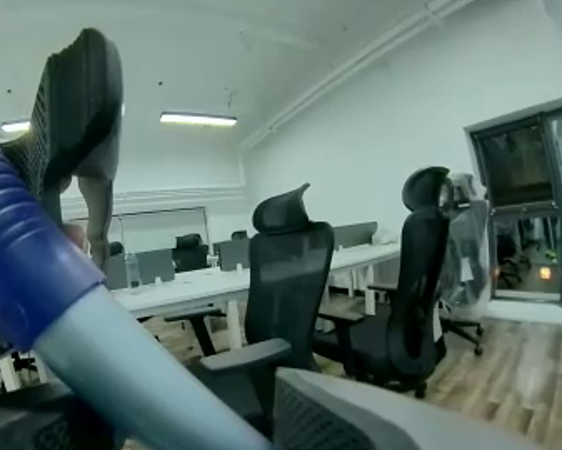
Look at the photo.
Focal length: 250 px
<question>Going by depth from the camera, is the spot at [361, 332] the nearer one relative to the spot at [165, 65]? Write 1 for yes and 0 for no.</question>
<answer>1</answer>
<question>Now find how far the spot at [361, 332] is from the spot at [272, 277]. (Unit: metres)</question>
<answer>0.56 m</answer>
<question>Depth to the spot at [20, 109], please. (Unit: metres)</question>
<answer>2.60 m</answer>
